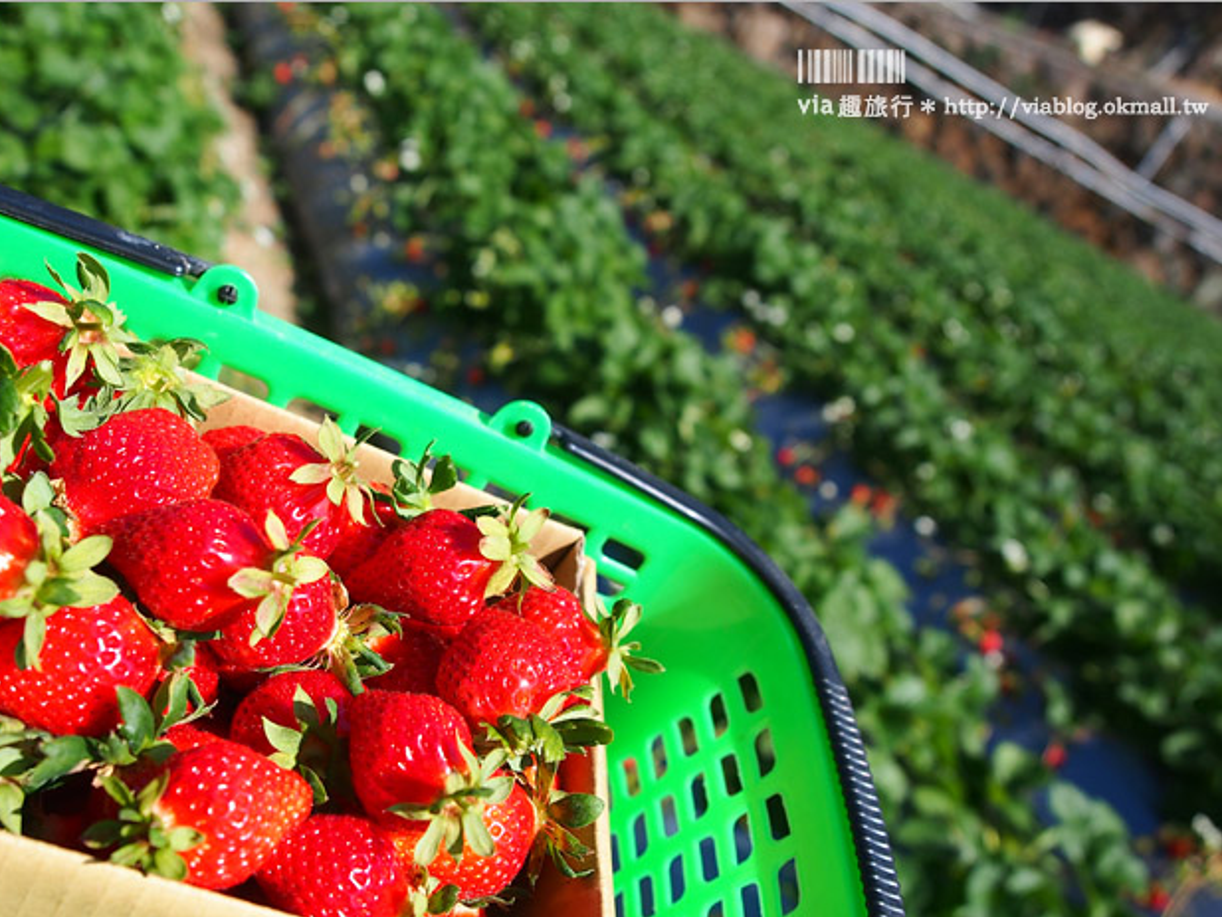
So how far away from us is the point at (127, 670) in this picture?
(A) 46.5 cm (B) 20.5 cm (C) 30.9 cm
(C)
The strawberry at (204, 815): less than 12 cm from camera?
(A) No (B) Yes
(A)
Who is nearer to the camera, the point at (440, 838) or the point at (422, 543)?
(A) the point at (422, 543) (B) the point at (440, 838)
(B)
Range to the red strawberry at (206, 565)?
(A) 31.6 cm (B) 55.2 cm (C) 167.8 cm (D) 96.2 cm
(A)
Could you tell me how far apart the red strawberry at (206, 565) and the strawberry at (204, 815) really are?
(A) 2.9 cm (B) 10.5 cm (C) 5.5 cm
(C)
How far off is the point at (440, 838) from the point at (313, 898)?
(A) 2.9 cm (B) 1.5 cm (C) 0.8 cm
(A)
The point at (313, 898) is how far from the camera?
(A) 30.7 cm (B) 51.5 cm (C) 86.6 cm
(A)
